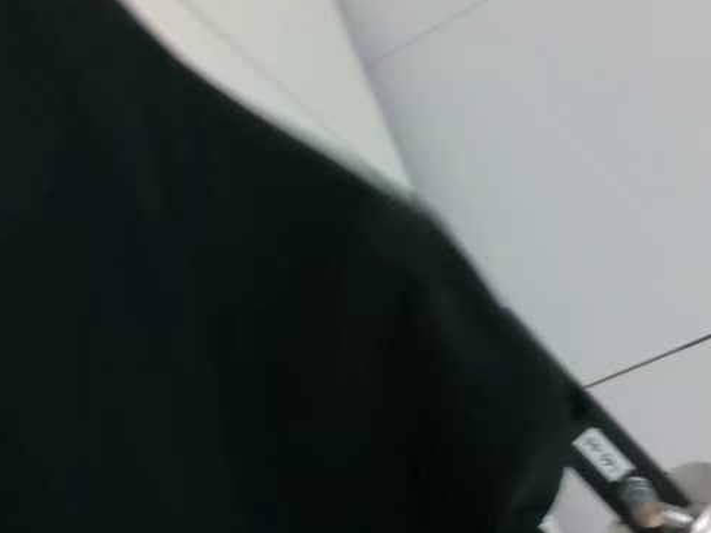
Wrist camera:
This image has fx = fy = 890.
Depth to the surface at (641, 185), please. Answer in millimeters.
705mm

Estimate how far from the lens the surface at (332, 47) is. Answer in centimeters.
69.9cm

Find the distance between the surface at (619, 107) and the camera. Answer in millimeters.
722mm

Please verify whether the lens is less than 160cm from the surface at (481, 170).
Yes

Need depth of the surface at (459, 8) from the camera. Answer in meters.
0.786m

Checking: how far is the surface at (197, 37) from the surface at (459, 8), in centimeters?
41.6cm

